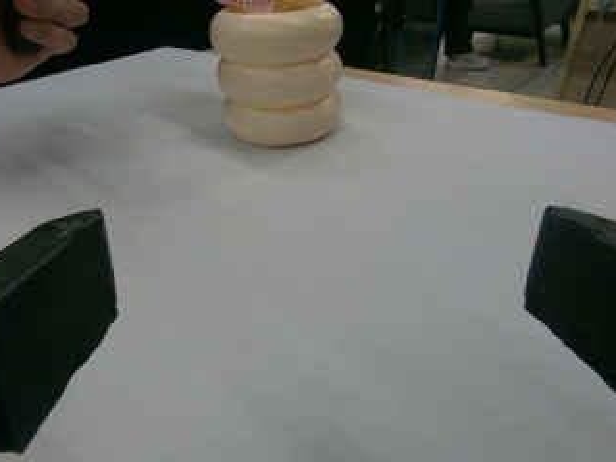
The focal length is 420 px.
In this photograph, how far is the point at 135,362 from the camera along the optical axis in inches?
6.82

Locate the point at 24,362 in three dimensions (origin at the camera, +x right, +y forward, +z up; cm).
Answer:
(-4.3, 6.1, -2.0)

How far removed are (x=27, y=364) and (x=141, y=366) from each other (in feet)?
0.39

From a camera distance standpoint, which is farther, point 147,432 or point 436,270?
point 436,270

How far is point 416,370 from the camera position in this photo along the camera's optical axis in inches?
6.57

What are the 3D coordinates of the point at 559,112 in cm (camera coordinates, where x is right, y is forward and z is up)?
(25.5, 43.5, 12.1)

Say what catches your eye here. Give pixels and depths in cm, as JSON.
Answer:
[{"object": "holder", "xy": [278, 72], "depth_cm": 30.5}]

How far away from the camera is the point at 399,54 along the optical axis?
63.99 inches

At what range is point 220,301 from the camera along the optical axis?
0.663 feet

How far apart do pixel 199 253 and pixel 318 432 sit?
0.12 metres

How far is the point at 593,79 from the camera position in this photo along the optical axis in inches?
50.87

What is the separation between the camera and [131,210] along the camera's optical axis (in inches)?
10.71

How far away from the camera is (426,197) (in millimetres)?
272

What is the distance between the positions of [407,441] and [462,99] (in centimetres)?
36.8

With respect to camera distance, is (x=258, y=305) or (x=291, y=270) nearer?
(x=258, y=305)

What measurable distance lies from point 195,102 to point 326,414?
0.38 meters

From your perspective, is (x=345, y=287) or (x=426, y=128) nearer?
(x=345, y=287)

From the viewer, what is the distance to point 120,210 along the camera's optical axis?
272mm
